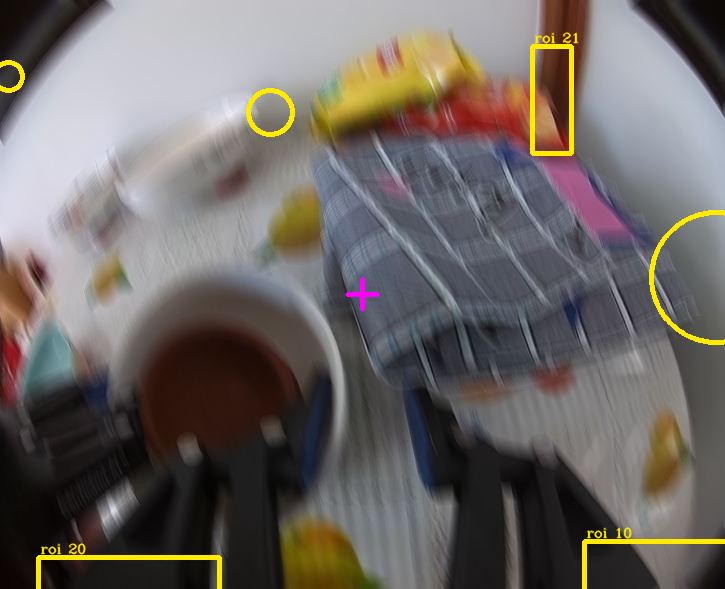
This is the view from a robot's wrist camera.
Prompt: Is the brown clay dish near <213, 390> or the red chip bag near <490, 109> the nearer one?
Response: Of the brown clay dish near <213, 390> and the red chip bag near <490, 109>, the lower depth value goes to the brown clay dish.

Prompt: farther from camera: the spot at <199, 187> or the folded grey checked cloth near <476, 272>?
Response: Between the spot at <199, 187> and the folded grey checked cloth near <476, 272>, the more distant from the lens is the spot at <199, 187>.

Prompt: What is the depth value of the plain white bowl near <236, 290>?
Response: The camera's distance to the plain white bowl near <236, 290> comes out to 12.6 cm.

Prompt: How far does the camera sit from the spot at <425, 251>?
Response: The range from the camera to the spot at <425, 251> is 11.6 cm.

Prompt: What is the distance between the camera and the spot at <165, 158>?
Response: Measured from the camera, the spot at <165, 158> is 27.2 cm away.

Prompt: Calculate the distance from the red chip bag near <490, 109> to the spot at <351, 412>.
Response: The real-world distance between the red chip bag near <490, 109> and the spot at <351, 412> is approximately 28.6 cm.

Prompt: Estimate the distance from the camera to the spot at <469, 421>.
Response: The depth of the spot at <469, 421> is 13.3 cm.

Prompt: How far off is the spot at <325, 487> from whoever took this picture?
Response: In camera coordinates, the spot at <325, 487> has a depth of 12.2 cm.

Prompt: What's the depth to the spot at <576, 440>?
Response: As far as I can tell, the spot at <576, 440> is 11.5 cm from the camera.

